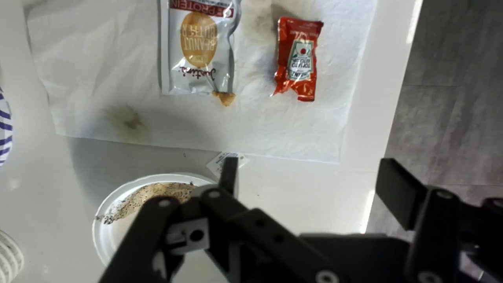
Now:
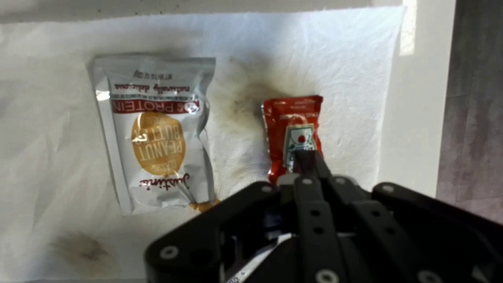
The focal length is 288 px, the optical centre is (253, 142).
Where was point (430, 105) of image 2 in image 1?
[400, 43]
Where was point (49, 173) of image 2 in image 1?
[112, 50]
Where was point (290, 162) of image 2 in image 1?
[292, 68]
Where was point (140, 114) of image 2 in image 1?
[189, 12]
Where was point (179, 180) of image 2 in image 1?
[207, 72]
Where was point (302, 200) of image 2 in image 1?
on the gripper
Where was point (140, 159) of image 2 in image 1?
[184, 48]
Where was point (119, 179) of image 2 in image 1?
[165, 63]
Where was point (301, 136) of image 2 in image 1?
[303, 49]
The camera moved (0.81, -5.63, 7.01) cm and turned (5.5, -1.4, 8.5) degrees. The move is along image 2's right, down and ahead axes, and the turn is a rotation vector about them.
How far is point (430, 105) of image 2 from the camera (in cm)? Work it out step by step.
In image 1: (400, 43)
Lens distortion: small
With the camera's turn undone = (400, 43) rotated by (-5.5, 1.4, -8.5) degrees = (390, 51)
Disparity in y = 51 - 105 = -54 px
Pixels from centre = 51 - 142 = -91 px
Depth = (focal length · move down - pixels from centre · move ahead) / disparity = (288 · (-5.63) - (-91) · 7.01) / (-54) = (-1621.44 - (-637.91)) / (-54) = -983.53 / (-54) = 18.2 cm
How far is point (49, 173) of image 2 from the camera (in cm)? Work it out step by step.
In image 1: (112, 50)
Lens distortion: small
With the camera's turn undone = (112, 50) rotated by (-5.5, 1.4, -8.5) degrees = (114, 101)
Disparity in y = 101 - 173 = -72 px
Pixels from centre = 101 - 142 = -41 px
Depth = (focal length · move down - pixels from centre · move ahead) / disparity = (288 · (-5.63) - (-41) · 7.01) / (-72) = (-1621.44 - (-287.41)) / (-72) = -1334.03 / (-72) = 18.5 cm
